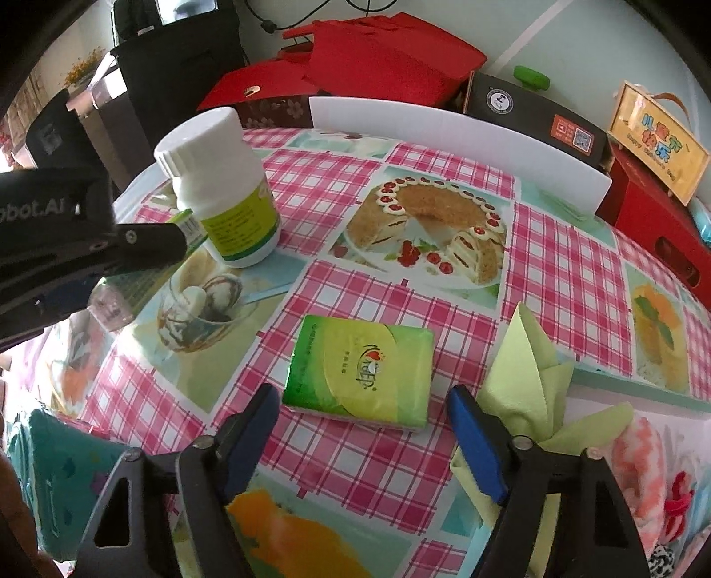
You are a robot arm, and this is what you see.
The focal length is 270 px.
[request] In terms of depth, which comes first from the camera: the spot at pixel (567,350) or the spot at pixel (344,509)?
[reply] the spot at pixel (344,509)
[request] How far away from the viewer does the spot at pixel (209,327) sit?
[reply] 16 cm
[request] Need depth of the spot at pixel (473,151) from the camera.
[reply] 26 cm
